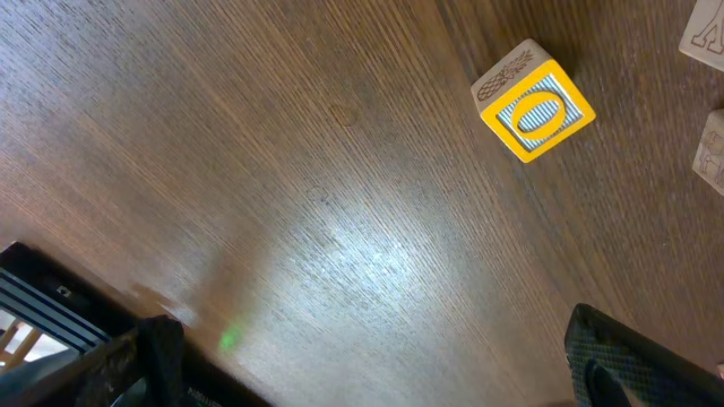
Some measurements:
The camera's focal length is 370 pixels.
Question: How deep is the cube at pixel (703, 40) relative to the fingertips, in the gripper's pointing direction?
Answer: The axial distance from the jaws to the cube at pixel (703, 40) is 0.072 meters.

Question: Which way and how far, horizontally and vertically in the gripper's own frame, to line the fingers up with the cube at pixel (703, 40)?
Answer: In the end effector's frame, pointing the fingers straight at the cube at pixel (703, 40) calls for a shift of 0.122 meters right and 0.068 meters up.

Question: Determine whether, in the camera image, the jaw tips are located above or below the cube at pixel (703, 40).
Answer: In the camera image, the jaw tips are below the cube at pixel (703, 40).

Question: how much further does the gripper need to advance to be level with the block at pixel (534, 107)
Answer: The gripper's remaining advance to be level with the block at pixel (534, 107) is 0.064 meters.

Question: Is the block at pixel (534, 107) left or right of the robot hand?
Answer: Aligning the TCP with the block at pixel (534, 107) requires a shift to the right.

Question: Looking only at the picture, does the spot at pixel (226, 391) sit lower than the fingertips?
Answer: Yes.

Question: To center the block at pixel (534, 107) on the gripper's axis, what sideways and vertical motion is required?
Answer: The sideways and vertical offset from the gripper's axis to the block at pixel (534, 107) is 0.063 meters right and 0.045 meters up.

